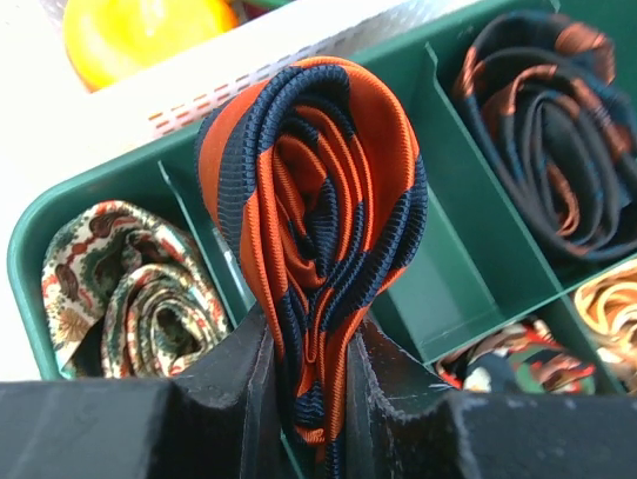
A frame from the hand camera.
How far does the camera sit from the point at (101,364)?
Close to 0.184 meters.
How far does the camera sit from the point at (25,188)?
Close to 0.259 meters.
How far does the camera sit from the point at (525,111)?
Close to 0.183 meters.
How far does the camera sit from the point at (229,53)?
Close to 0.159 meters.
